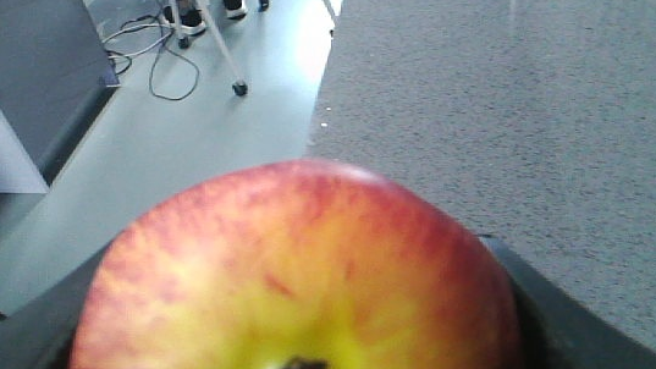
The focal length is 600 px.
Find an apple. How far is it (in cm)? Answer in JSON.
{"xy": [293, 297], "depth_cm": 7.9}
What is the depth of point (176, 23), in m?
2.57
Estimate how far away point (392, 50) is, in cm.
84.7
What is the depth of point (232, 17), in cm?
278.0
